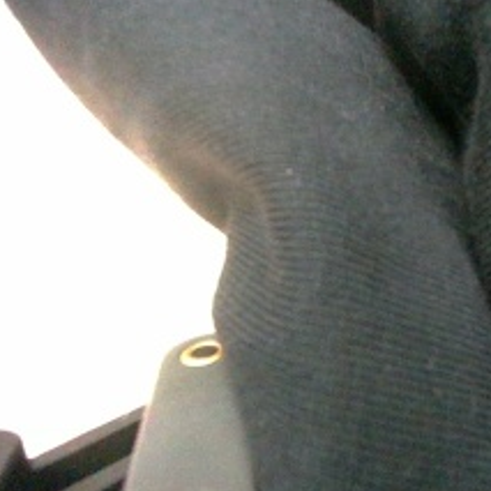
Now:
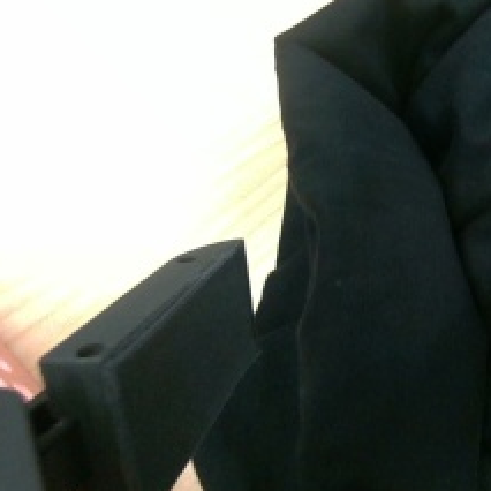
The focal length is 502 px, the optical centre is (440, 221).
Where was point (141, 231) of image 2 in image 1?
[165, 292]
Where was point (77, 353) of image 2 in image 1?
on the gripper
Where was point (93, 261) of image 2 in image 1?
[125, 323]
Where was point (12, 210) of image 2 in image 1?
[48, 279]
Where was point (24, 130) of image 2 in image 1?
[48, 199]
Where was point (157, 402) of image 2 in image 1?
on the gripper
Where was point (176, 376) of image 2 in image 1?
on the gripper
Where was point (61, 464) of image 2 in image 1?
on the gripper
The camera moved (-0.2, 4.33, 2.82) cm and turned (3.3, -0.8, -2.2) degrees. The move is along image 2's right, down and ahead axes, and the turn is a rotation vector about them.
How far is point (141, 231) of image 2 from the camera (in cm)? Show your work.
In image 1: (165, 292)
Lens distortion: small
Without the rotation = (165, 292) rotated by (-3.3, 0.8, 2.2) degrees = (168, 311)
Disparity in y = 311 - 231 = 80 px
Pixels from centre = 311 - 221 = 90 px
Depth = (focal length * move down - pixels from centre * move ahead) / disparity = (502 * 4.33 - 90 * 2.82) / 80 = (2173.66 - 253.8) / 80 = 1919.86 / 80 = 24.0 cm
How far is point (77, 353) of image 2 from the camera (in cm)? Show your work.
In image 1: it moves with the camera, so can't triangulate
Depth ≈ 5.8 cm
